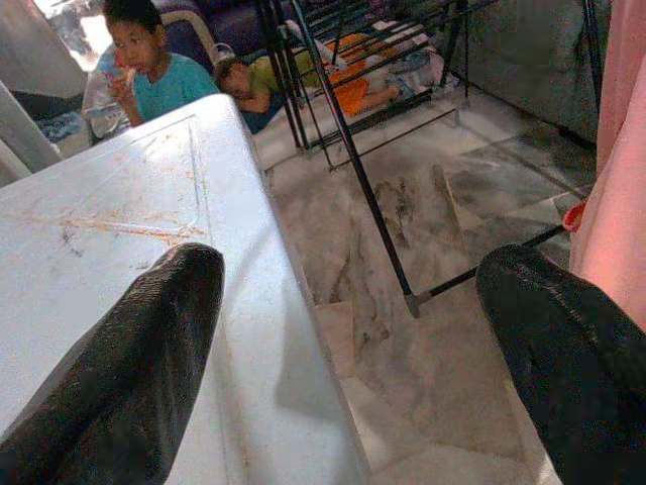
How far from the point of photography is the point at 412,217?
1201 millimetres

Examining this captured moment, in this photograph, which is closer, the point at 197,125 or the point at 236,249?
the point at 236,249

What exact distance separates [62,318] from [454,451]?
30.72 inches

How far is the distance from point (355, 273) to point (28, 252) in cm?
92.3

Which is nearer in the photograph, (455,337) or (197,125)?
(197,125)

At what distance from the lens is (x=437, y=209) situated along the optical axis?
119.4 centimetres

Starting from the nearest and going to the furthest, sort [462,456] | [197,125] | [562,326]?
[562,326] → [197,125] → [462,456]

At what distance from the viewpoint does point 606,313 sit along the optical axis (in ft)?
0.216

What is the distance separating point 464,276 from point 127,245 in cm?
90.4

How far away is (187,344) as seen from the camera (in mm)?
75

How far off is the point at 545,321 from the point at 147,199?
0.753 ft

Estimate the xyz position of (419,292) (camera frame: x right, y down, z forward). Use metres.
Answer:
(0.234, 0.124, 1.021)

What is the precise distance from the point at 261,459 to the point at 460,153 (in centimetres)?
133.7

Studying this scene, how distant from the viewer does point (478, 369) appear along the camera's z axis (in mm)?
861

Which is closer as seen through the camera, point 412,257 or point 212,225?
point 212,225

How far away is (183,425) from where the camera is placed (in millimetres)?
76

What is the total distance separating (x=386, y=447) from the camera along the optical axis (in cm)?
81.4

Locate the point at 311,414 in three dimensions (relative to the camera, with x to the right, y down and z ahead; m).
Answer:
(-0.004, 0.052, 0.123)

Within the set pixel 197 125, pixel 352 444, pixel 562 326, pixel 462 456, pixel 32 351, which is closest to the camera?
pixel 562 326

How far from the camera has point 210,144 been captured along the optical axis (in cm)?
27.5

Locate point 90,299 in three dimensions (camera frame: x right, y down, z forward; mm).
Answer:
(-111, 27, 193)

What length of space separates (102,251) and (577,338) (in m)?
0.224

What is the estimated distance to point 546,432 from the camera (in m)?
0.076
